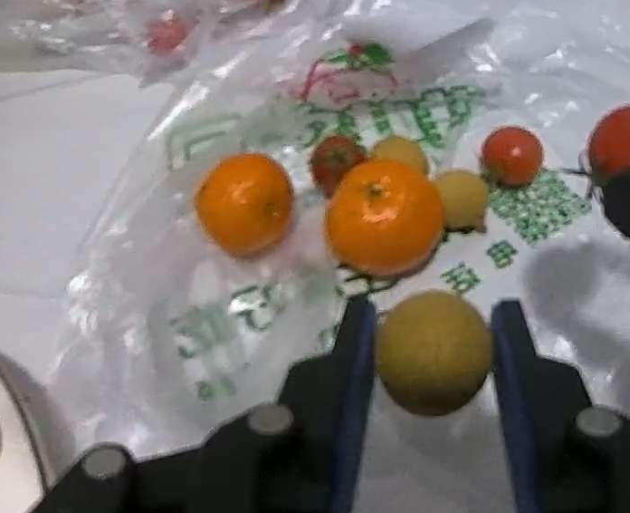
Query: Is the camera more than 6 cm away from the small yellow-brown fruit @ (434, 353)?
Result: yes
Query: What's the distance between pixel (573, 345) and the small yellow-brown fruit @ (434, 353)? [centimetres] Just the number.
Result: 11.4
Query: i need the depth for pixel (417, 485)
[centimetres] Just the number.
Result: 16.9
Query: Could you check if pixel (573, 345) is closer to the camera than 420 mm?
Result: yes
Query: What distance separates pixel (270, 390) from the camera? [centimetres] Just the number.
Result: 19.7
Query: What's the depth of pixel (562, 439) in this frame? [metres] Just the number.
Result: 0.077
